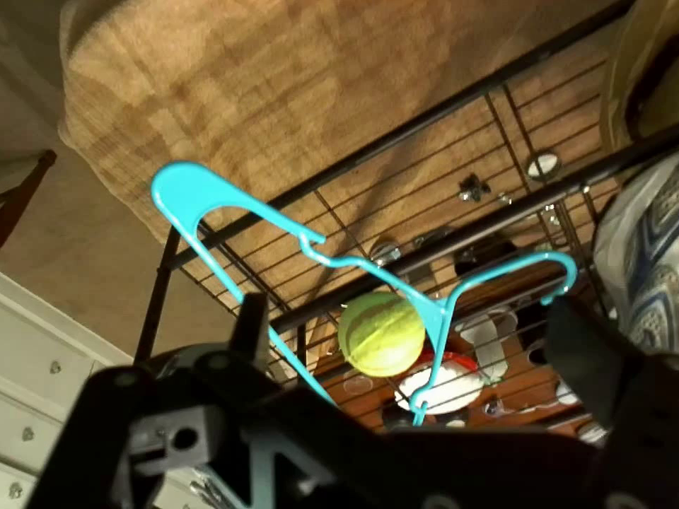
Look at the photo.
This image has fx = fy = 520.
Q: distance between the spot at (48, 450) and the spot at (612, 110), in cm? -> Around 183.3 centimetres.
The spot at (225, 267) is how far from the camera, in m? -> Maybe 0.764 metres.
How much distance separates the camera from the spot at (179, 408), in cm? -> 10.9 centimetres or so.
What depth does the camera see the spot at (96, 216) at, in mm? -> Its depth is about 1661 millimetres.
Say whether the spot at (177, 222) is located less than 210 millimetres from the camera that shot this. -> no
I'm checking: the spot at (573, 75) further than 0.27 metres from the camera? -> yes
